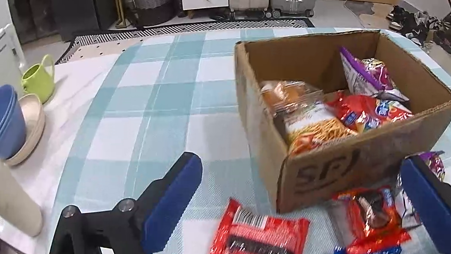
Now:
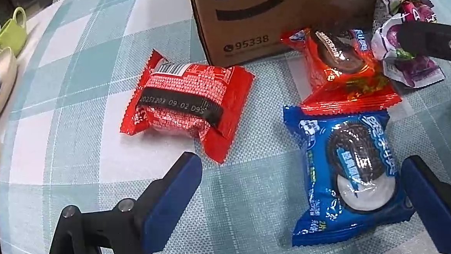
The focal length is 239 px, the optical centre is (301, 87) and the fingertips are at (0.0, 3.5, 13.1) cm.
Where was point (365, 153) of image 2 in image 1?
out of view
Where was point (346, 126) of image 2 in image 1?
out of view
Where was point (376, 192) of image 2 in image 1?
out of view
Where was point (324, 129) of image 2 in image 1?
out of view
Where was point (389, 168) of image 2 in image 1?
out of view
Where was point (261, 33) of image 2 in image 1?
[318, 197]
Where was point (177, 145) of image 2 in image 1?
out of view
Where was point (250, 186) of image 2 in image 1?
out of view
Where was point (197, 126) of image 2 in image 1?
out of view
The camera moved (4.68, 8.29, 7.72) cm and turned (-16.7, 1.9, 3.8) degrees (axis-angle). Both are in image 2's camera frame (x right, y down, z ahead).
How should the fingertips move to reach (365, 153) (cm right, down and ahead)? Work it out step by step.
Match in image 1: out of view, so can't triangulate
Depth by eye ≈ 13.1 cm
Right of the camera ≈ 3.7 cm
Down from the camera ≈ 3.8 cm
From the fingertips = (right, down, depth) − fingertips = (3.7, 3.8, 13.1) − (0.0, 3.5, 13.1) = (3.7, 0.3, 0.0) cm
Between the fingers? maybe
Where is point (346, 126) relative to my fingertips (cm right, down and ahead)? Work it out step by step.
Match in image 1: out of view, so can't triangulate
Depth by eye ≈ 14.1 cm
Right of the camera = (x − centre x) × depth ÷ focal length = (346 − 301) × 14.1 ÷ 239 = 2.7 cm
Down from the camera = (y − centre y) × depth ÷ focal length = (126 − 87) × 14.1 ÷ 239 = 2.3 cm
From the fingertips = (right, down, depth) − fingertips = (2.7, 2.3, 14.1) − (0.0, 3.5, 13.1) = (2.7, -1.2, 1.0) cm
Between the fingers? maybe
